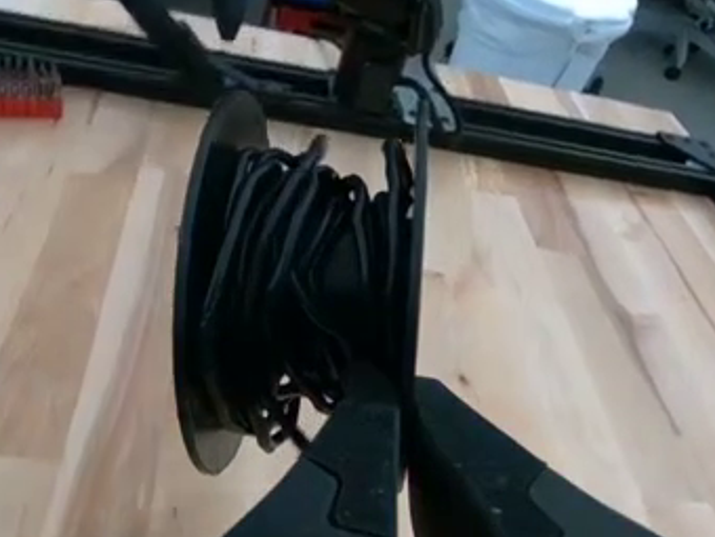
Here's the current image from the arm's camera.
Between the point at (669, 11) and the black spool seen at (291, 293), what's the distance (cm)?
397.9 cm.
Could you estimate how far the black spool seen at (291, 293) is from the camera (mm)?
110 mm.
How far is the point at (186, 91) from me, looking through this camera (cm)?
56.4 cm.
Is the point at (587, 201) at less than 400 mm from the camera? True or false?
False.
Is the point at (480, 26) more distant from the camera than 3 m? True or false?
False.
